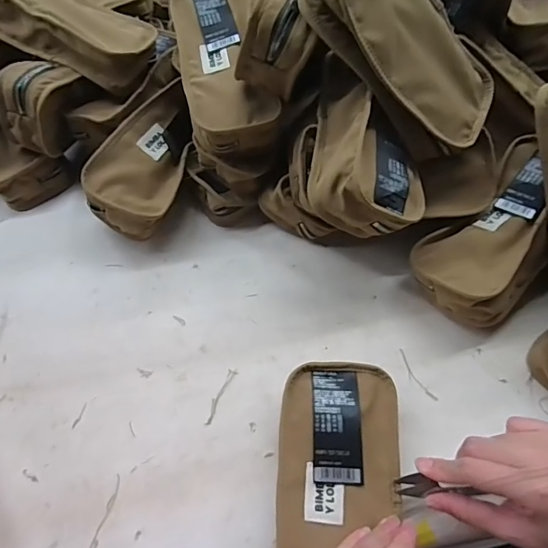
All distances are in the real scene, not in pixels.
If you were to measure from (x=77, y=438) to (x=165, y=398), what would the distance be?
0.08 metres

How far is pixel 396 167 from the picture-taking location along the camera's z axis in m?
0.37

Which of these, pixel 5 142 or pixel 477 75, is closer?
pixel 477 75

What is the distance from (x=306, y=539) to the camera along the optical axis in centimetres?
31.0

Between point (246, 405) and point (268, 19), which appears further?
point (246, 405)

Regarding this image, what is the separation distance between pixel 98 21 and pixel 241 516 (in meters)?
0.52

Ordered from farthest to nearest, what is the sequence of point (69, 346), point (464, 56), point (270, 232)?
point (270, 232), point (69, 346), point (464, 56)

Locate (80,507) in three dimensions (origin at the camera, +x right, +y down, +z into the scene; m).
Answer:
(-0.158, 0.190, 0.356)

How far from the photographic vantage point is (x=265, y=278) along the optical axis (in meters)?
0.46

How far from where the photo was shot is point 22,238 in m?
0.50

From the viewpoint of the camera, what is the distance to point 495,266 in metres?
0.39

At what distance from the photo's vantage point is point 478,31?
1.466 feet

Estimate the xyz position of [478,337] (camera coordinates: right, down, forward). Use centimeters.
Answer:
(19.2, 5.9, 42.3)

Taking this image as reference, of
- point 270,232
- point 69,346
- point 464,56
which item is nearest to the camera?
point 464,56

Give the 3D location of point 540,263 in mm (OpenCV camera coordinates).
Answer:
(243, -10, 414)

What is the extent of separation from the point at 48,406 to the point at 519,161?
1.646 ft

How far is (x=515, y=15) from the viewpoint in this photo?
48.0 cm

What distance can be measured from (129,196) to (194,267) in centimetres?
9.9

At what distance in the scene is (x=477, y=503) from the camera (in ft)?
1.02

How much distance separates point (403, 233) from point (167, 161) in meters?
0.27

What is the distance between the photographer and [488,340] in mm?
422

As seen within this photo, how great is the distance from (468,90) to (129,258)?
0.37 metres

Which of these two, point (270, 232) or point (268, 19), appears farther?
point (270, 232)
